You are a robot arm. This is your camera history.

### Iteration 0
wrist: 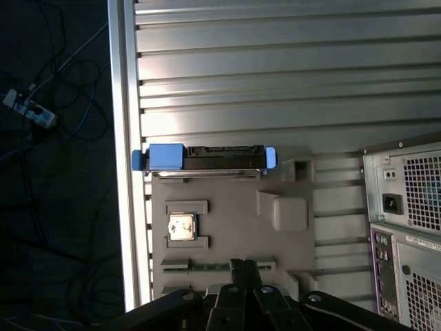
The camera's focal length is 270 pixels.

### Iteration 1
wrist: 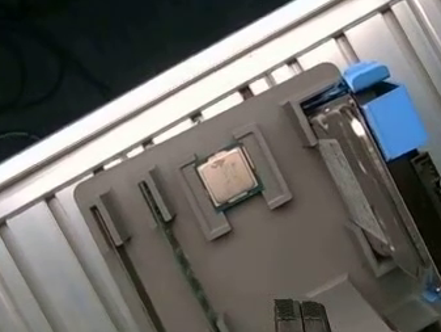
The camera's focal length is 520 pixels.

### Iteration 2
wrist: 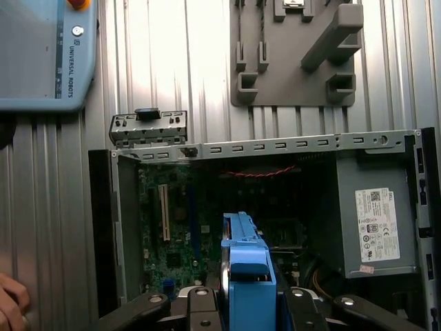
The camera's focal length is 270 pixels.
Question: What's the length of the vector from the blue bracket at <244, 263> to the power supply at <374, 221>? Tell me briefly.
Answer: About 235 millimetres.

